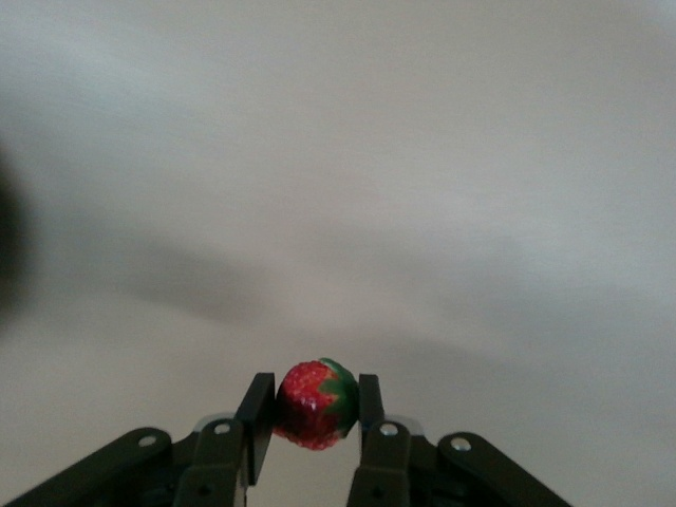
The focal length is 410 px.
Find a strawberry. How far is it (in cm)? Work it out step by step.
Position in the image: (318, 395)
Edge pixels: (314, 449), (320, 360)
Size in pixels = sqrt((320 - 314)^2 + (449 - 360)^2) = 89 px
Real size ≈ 3.1 cm
Distance from the camera = focal length * real size / size in pixels = 410 * 3.1 / 89 = 14.3 cm
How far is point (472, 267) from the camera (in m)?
0.269
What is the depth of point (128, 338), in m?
0.261
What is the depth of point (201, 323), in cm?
26.3
